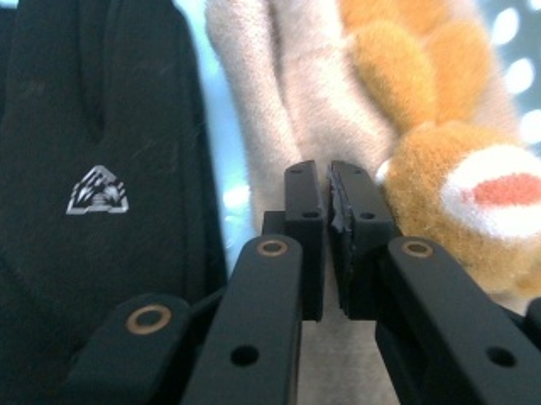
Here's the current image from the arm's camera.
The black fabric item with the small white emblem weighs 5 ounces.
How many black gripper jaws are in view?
Two.
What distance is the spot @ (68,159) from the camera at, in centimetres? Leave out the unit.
10.0
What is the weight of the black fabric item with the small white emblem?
5 ounces.
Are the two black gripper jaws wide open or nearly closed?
The gripper jaws are nearly closed.
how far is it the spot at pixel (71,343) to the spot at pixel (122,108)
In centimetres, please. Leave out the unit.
6.2
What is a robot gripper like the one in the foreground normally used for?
It is used for grasping and holding objects.
